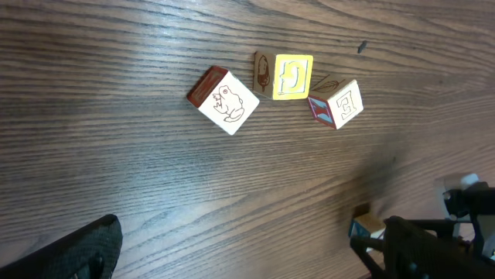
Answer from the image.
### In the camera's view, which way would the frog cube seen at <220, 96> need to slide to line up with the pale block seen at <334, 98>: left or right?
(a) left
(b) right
b

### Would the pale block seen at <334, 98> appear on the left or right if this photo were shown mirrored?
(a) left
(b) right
a

